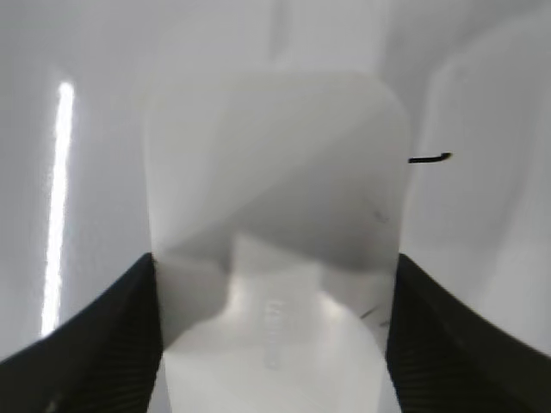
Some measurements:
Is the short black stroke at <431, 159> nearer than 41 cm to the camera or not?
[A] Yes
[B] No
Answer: [A] Yes
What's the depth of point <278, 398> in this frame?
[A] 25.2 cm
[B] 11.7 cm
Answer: [B] 11.7 cm
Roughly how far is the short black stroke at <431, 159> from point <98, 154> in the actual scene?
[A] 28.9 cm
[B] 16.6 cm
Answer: [B] 16.6 cm
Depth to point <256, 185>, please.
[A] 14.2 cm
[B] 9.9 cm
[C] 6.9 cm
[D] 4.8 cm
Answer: [B] 9.9 cm
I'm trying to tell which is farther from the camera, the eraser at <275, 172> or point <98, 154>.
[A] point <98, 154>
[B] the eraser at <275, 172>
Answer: [A] point <98, 154>
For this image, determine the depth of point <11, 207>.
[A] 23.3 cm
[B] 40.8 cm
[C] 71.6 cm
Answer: [A] 23.3 cm
